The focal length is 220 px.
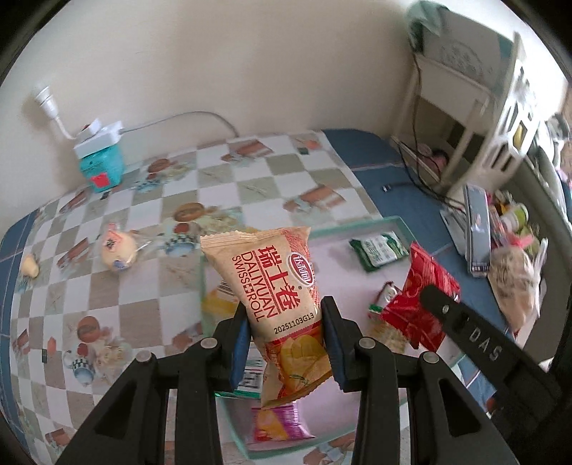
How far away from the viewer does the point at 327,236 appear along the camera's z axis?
28.9 cm

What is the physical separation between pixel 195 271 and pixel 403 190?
0.404 metres

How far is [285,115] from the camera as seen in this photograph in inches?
17.44

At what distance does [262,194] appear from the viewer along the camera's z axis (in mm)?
348

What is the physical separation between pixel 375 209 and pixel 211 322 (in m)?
0.304

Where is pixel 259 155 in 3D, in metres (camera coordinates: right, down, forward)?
(-0.051, -0.180, 0.410)

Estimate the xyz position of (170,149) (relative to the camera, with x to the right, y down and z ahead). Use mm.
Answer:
(-256, -214, 408)

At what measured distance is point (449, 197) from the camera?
1.210 feet

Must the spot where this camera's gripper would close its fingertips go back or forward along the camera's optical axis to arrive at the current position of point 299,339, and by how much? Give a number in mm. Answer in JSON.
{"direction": "back", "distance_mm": 31}

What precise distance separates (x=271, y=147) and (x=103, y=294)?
1.339 feet

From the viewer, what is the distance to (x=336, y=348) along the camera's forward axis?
83 mm

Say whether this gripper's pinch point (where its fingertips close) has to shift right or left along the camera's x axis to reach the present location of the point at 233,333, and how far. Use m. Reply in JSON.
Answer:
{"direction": "left", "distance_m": 0.021}

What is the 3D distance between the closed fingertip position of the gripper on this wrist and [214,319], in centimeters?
10.6

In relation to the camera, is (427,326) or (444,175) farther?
(444,175)

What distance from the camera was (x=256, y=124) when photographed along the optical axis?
44.0cm

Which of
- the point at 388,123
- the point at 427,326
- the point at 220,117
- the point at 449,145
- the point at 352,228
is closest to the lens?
the point at 427,326

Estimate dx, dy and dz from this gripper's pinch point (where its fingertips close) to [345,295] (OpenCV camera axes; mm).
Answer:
(75, 27, 128)

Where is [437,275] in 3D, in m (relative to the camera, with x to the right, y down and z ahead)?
(0.134, 0.026, 0.158)

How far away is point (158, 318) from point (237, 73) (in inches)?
17.41

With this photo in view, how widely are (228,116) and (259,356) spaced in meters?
0.450

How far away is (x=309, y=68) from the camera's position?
353mm

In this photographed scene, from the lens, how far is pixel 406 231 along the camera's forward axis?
0.966 feet

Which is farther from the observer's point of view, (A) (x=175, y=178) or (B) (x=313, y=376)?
(A) (x=175, y=178)

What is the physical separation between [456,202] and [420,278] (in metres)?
0.326

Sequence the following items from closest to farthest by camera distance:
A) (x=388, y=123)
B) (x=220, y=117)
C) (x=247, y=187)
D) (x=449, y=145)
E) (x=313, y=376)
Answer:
(x=313, y=376) → (x=247, y=187) → (x=220, y=117) → (x=388, y=123) → (x=449, y=145)

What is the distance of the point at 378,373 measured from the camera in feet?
0.197

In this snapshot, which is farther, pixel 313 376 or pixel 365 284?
pixel 365 284
